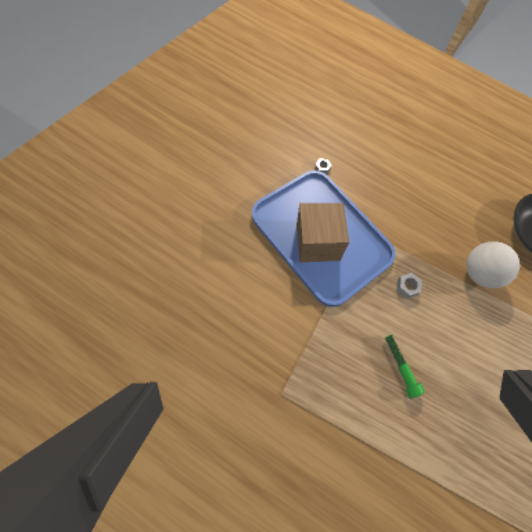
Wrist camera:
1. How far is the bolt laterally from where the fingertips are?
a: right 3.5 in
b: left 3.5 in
a
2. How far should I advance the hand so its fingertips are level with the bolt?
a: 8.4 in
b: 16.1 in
a
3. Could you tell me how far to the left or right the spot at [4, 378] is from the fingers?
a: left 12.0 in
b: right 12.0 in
a
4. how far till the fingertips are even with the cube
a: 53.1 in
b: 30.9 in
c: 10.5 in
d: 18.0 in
c
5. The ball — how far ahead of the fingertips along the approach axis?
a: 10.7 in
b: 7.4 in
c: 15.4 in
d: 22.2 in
a
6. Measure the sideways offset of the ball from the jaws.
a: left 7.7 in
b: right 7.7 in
b
